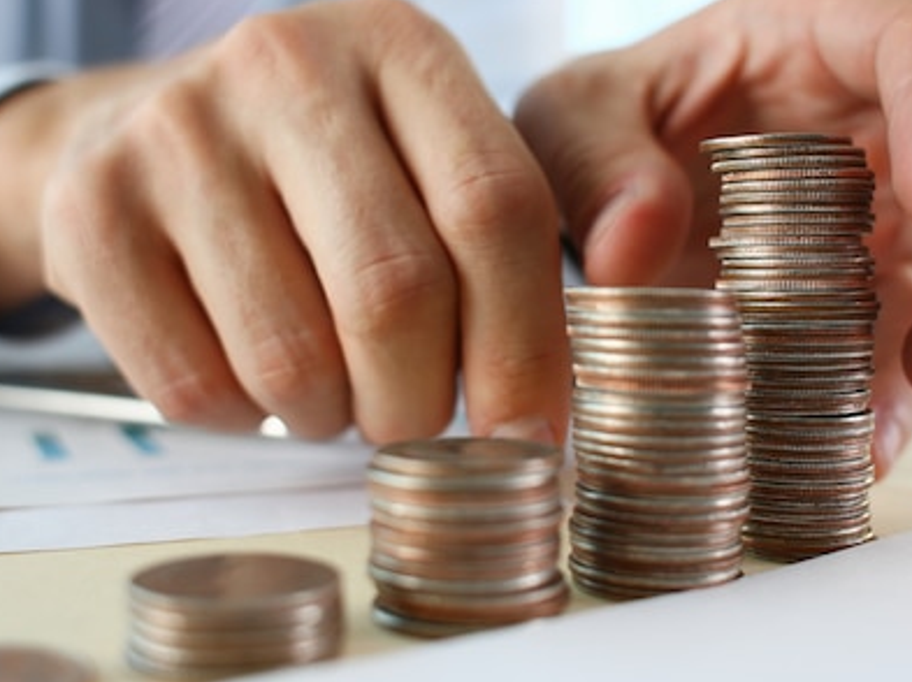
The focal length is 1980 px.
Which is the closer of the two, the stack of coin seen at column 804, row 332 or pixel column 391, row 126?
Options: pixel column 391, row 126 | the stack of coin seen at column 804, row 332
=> the stack of coin seen at column 804, row 332
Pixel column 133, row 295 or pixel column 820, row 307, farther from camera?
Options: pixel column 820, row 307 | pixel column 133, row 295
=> pixel column 133, row 295
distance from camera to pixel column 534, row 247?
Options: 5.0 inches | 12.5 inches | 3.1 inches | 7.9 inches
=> 12.5 inches
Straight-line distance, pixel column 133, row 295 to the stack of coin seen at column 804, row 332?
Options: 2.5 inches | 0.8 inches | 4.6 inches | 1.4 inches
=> 4.6 inches
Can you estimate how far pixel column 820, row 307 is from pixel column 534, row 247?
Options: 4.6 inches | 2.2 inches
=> 2.2 inches
